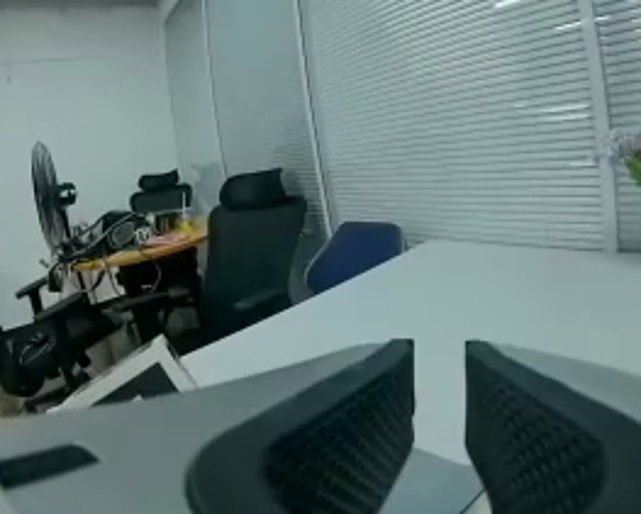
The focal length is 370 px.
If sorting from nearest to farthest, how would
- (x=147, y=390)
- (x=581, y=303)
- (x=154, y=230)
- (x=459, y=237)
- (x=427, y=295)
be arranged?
(x=147, y=390)
(x=581, y=303)
(x=427, y=295)
(x=459, y=237)
(x=154, y=230)

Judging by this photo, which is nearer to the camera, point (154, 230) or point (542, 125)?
point (542, 125)

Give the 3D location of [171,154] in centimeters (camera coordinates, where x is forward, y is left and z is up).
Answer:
(326.1, 135.2, 84.8)

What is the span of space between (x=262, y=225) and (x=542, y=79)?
1.267 meters

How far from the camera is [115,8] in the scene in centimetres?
282.9

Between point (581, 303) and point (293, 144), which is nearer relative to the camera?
point (581, 303)

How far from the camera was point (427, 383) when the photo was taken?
48.8cm

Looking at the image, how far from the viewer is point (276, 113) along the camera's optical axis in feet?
5.401

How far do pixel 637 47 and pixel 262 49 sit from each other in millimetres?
1594

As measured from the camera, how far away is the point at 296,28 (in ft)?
4.389

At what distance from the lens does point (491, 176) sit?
2.848 ft

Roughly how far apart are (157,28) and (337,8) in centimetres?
270.9

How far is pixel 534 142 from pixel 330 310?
2.007 ft

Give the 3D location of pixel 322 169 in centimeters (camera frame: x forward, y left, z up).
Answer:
(147.4, -0.1, 34.8)

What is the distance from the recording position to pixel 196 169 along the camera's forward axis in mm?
2871

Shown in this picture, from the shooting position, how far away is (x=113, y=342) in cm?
249.5

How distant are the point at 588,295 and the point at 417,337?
1.032 ft

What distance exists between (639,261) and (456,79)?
65.0cm

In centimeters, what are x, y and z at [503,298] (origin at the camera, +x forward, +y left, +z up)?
(64.2, -33.4, -9.1)

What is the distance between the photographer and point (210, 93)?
7.445ft

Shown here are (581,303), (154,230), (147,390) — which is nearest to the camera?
(147,390)

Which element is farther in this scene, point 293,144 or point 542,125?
point 293,144

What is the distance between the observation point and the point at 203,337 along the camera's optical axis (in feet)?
5.565
